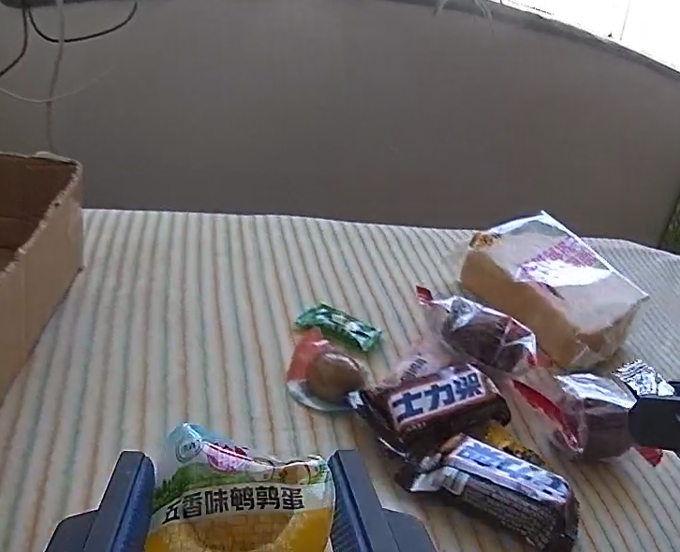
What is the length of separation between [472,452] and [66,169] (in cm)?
25.5

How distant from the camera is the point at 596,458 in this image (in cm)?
25.9

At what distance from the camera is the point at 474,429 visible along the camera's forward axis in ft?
0.845

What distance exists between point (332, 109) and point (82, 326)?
52.3 cm

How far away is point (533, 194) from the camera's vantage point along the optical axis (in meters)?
0.872

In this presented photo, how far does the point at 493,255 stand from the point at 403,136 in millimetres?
436

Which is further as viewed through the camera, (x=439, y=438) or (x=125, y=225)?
(x=125, y=225)

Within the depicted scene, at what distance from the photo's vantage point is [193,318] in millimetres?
297

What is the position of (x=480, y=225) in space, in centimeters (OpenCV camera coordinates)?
(21.7, -7.9, 87.0)

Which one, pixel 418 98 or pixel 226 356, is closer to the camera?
pixel 226 356

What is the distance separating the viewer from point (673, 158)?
91.6 centimetres

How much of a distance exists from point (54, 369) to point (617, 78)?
0.889 m

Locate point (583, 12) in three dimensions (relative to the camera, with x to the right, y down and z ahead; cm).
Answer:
(78.4, -81.4, 155.0)

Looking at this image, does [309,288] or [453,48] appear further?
[453,48]

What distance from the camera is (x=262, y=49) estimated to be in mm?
660

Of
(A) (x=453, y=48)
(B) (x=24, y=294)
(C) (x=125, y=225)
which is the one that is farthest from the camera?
(A) (x=453, y=48)

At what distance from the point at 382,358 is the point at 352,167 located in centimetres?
49.8

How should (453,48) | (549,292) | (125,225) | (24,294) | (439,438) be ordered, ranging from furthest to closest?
(453,48) → (125,225) → (549,292) → (439,438) → (24,294)

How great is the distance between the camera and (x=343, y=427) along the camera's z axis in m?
0.252

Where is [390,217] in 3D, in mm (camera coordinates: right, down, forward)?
(72, -83, 818)

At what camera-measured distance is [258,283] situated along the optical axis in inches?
13.32

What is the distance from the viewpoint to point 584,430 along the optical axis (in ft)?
0.789

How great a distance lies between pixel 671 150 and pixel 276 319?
0.912 m
